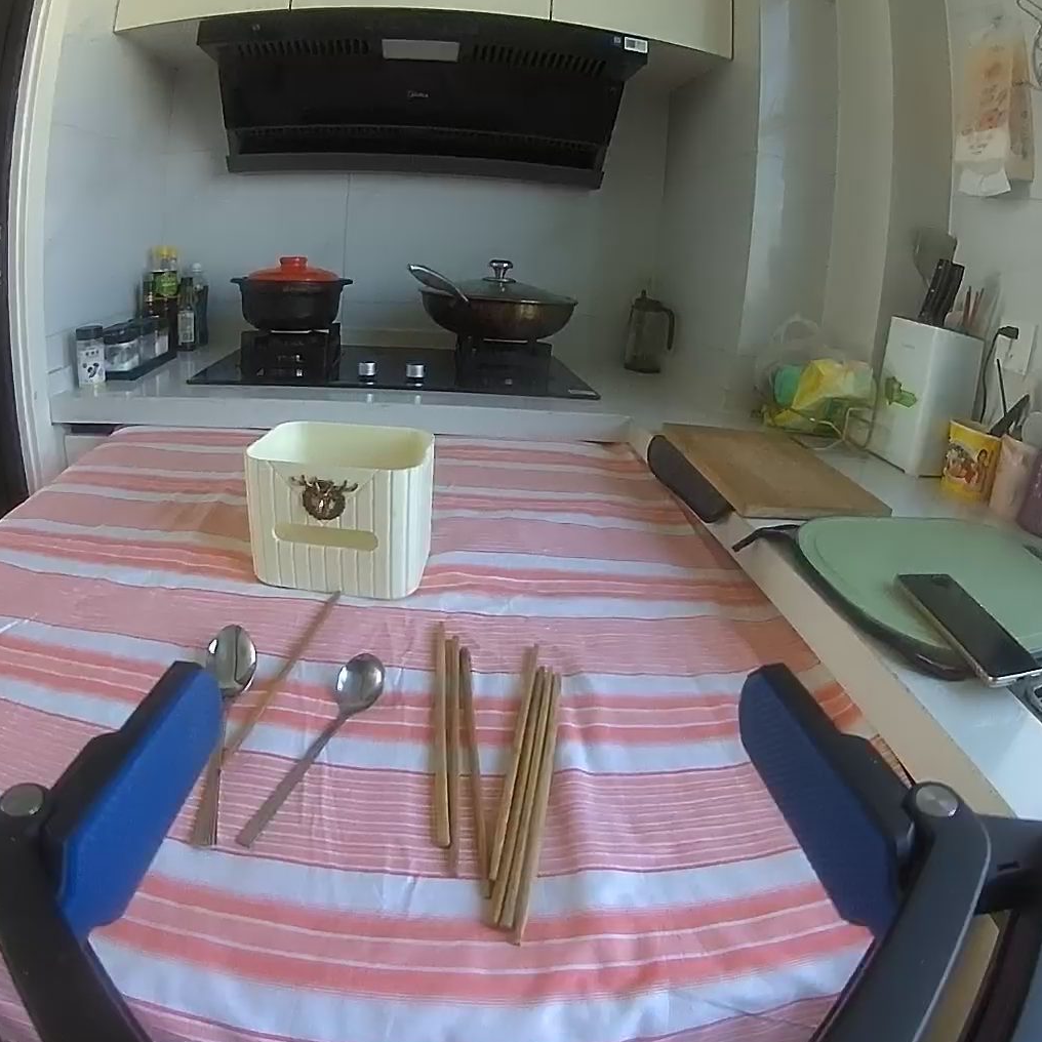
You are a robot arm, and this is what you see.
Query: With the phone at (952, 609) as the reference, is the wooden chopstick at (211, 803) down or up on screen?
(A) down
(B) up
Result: A
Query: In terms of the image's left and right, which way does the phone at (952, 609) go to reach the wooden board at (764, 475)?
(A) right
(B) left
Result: B
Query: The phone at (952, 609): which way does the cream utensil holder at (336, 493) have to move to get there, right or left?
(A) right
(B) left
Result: A
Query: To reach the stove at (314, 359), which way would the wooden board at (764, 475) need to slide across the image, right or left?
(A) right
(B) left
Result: B
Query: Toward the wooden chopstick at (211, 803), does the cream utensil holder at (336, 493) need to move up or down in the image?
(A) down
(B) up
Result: A
